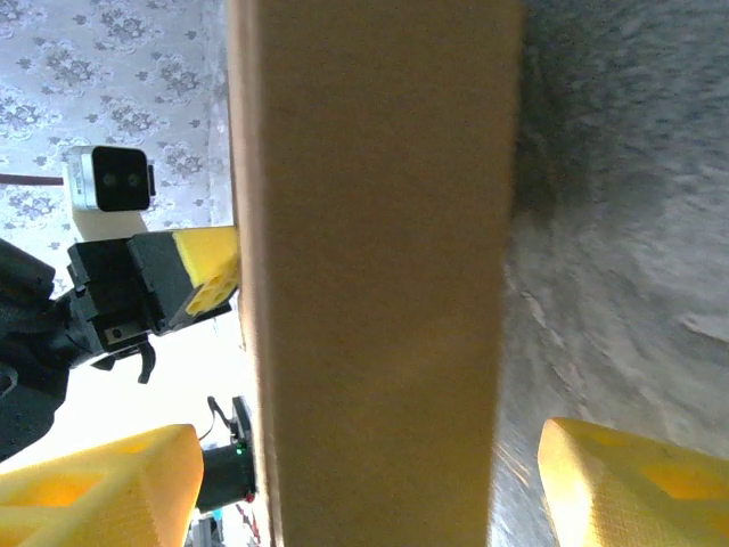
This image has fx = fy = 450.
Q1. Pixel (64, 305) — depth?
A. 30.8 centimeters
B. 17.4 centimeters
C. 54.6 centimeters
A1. A

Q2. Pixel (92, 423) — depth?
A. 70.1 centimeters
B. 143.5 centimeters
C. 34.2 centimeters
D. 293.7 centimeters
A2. A

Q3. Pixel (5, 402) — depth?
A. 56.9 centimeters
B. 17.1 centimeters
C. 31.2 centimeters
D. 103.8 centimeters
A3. C

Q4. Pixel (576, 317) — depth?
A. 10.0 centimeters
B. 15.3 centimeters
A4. A

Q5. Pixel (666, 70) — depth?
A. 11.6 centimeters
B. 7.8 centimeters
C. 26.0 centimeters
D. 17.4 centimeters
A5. B

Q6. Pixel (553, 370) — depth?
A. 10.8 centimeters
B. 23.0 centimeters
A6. A

